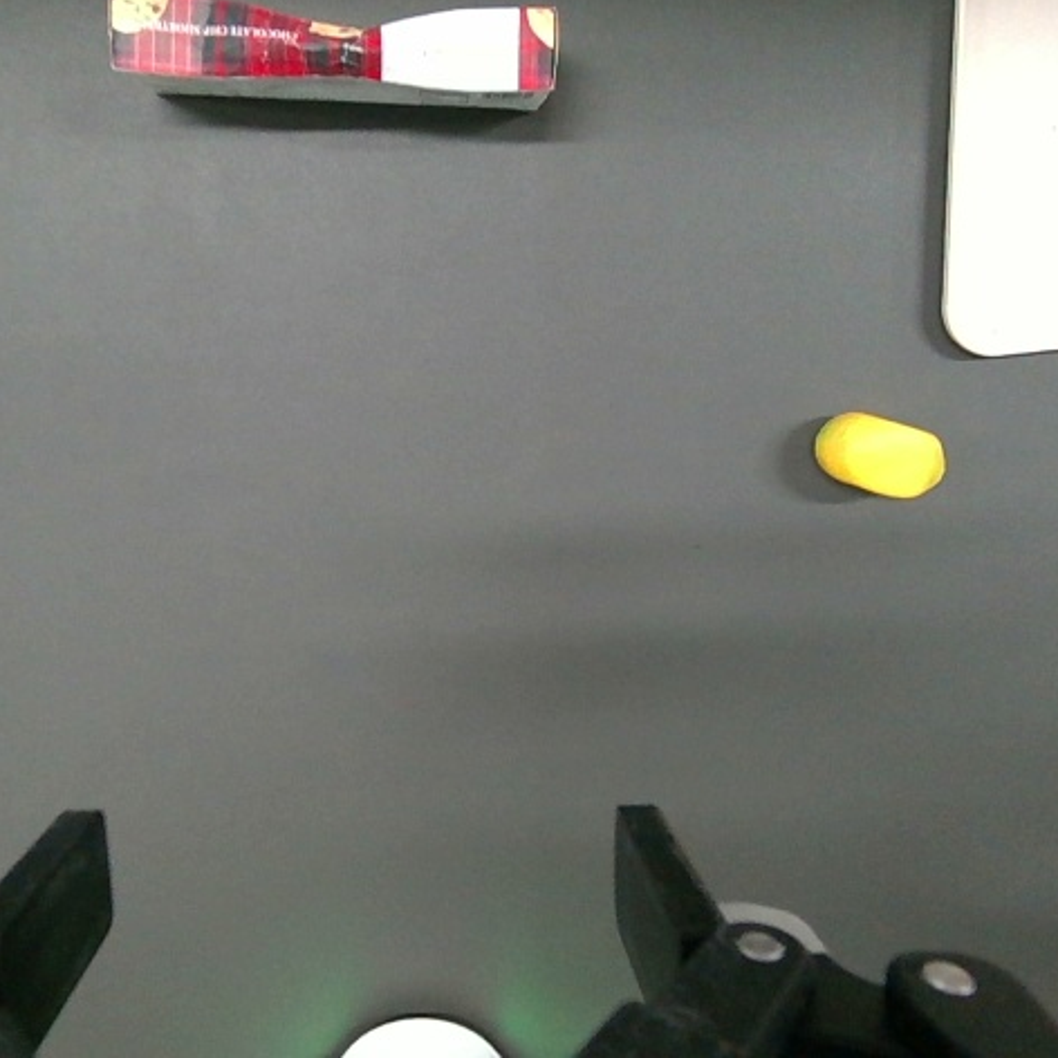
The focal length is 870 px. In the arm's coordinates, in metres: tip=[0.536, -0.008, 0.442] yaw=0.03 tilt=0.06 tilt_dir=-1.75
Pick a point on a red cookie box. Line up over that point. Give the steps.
Red cookie box: pixel (332, 45)
Going straight down, the gripper lands at: (405, 462)
Offset right in the picture ≈ -0.032 m
Offset up in the picture ≈ 0.233 m
Picture right, in the arm's axes = (cos(yaw), sin(yaw)) = (cos(0.03), sin(0.03)) = (1.000, 0.030)
Picture up, in the arm's axes = (-sin(yaw), cos(yaw)) = (-0.030, 1.000)
Move = offset right × picture right + offset up × picture up = -0.032 × (1.000, 0.030) + 0.233 × (-0.030, 1.000) = (-0.039, 0.232) m
Target = tip + move = (0.536, -0.008) + (-0.039, 0.232) = (0.497, 0.224) m
Distance to move = √((-0.039)² + 0.232²) = 0.235 m
Lined up before the move (within 0.02 m)? 0.235 ≥ 0.02, so no
